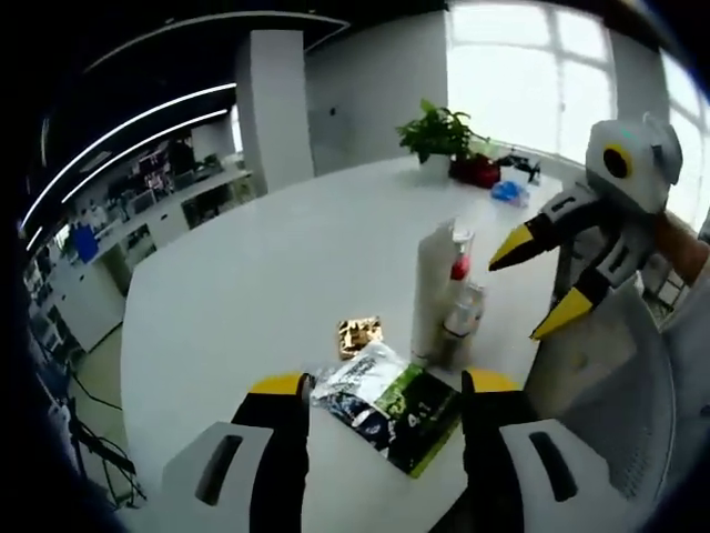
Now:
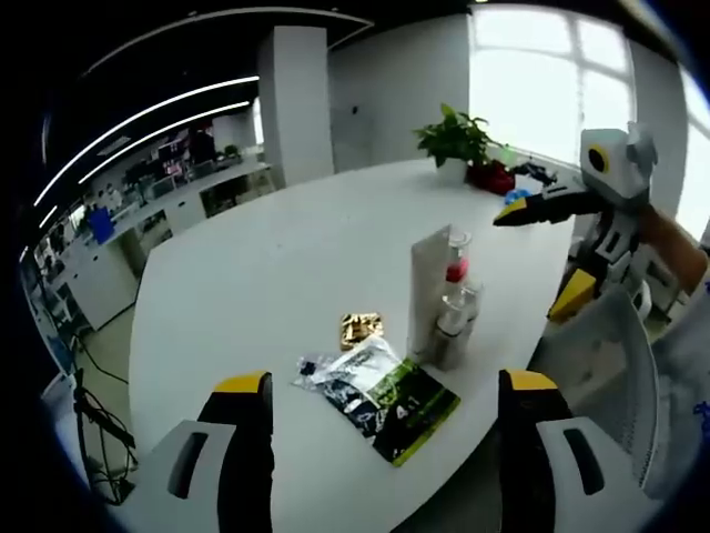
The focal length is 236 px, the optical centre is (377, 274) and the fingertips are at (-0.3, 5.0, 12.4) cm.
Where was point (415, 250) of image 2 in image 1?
[422, 247]
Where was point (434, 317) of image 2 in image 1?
[440, 317]
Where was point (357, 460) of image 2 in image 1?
[373, 474]
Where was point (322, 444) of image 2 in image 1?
[333, 462]
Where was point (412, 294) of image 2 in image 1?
[417, 294]
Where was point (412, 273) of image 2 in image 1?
[418, 271]
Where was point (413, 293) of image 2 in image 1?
[419, 293]
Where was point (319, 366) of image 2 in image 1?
[320, 378]
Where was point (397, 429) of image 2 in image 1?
[410, 438]
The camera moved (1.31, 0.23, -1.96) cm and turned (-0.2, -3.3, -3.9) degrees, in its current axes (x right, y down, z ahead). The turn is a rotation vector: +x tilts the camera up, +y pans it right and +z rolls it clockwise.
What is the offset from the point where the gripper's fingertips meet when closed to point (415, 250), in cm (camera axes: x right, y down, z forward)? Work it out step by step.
In image 1: (422, 247)
Lens distortion: small
Corrected for the turn = (422, 247) rotated by (0.2, 3.3, 3.9) degrees = (438, 249)
Disparity in x = 438 - 415 = 23 px
Pixels from centre = 438 - 377 = 61 px
Depth = (focal length * move right - pixels from centre * move ahead) / disparity = (236 * 1.31 - 61 * (-1.96)) / 23 = (309.16 - (-119.56)) / 23 = 428.72 / 23 = 18.6 cm
Right of the camera = (x - centre x) * depth / focal length = (415 - 377) * 18.6 / 236 = 3.0 cm
Down from the camera = (y - centre y) * depth / focal length = (250 - 274) * 18.6 / 236 = -1.9 cm
Offset = (right, down, depth) - fingertips = (3.0, -1.9, 18.6) - (-0.3, 5.0, 12.4) = (3.3, -6.9, 6.2) cm
If I closed now, would that point be between the fingertips? no
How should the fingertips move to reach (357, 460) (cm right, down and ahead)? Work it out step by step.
In image 1: (373, 474)
Lens distortion: large, but it mostly cancels out here
Corrected for the turn = (373, 474) rotated by (0.2, 3.3, 3.9) degrees = (373, 472)
Disparity in x = 373 - 357 = 16 px
Pixels from centre = 373 - 377 = -4 px
Depth = (focal length * move right - pixels from centre * move ahead) / disparity = (236 * 1.31 - (-4) * (-1.96)) / 16 = (309.16 - 7.84) / 16 = 301.32 / 16 = 18.8 cm
Right of the camera ≈ -2.1 cm
Down from the camera ≈ 19.3 cm
Offset = (right, down, depth) - fingertips = (-2.1, 19.3, 18.8) - (-0.3, 5.0, 12.4) = (-1.8, 14.3, 6.4) cm
If I closed now, would that point be between the fingertips? no
